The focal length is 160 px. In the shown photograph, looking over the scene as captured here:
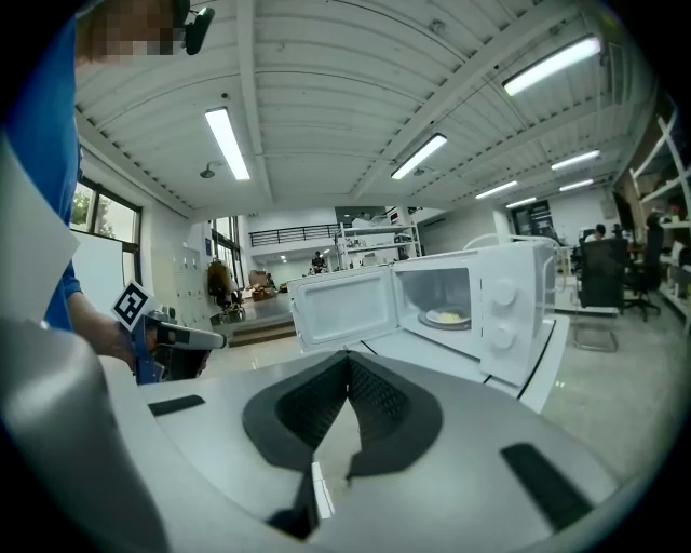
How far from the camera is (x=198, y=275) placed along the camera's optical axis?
2.352 m

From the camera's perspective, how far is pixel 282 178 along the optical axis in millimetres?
2655

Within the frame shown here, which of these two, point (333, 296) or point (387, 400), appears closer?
point (387, 400)

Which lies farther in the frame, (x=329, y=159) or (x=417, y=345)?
(x=329, y=159)

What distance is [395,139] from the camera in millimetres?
2020

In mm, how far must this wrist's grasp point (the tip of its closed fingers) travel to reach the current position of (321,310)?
407

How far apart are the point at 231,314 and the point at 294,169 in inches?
131.20

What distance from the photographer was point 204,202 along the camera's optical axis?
2517 millimetres

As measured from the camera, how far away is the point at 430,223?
15.096 feet

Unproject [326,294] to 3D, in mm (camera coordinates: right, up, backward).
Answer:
(-62, -68, -506)

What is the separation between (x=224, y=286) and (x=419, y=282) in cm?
393.6

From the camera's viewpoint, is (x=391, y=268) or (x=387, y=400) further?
(x=391, y=268)

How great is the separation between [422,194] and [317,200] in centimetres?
289.7

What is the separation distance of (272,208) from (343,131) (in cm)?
213.1

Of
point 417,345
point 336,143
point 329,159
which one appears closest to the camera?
point 417,345

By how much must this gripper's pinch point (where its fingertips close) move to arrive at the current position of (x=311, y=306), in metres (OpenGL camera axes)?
(-0.101, -0.051, -0.386)

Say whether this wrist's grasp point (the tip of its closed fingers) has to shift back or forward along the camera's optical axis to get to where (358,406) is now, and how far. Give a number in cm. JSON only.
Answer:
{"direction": "back", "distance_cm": 2.1}

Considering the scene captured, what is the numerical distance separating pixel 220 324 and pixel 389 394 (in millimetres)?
3709

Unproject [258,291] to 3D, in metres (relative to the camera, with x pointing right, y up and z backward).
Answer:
(-2.275, -0.479, -3.921)

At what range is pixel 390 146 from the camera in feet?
7.112

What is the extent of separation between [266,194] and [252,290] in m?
2.391

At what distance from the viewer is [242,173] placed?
174.3 centimetres

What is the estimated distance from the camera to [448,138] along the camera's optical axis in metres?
1.940

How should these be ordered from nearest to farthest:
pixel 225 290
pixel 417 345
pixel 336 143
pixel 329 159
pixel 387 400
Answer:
1. pixel 387 400
2. pixel 417 345
3. pixel 336 143
4. pixel 329 159
5. pixel 225 290

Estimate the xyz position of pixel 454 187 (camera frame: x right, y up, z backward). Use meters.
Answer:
(2.829, 2.244, -3.563)

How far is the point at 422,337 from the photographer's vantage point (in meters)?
0.468

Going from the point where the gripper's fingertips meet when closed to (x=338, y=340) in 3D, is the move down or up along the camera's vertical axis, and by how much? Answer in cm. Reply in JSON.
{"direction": "down", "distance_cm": 16.9}
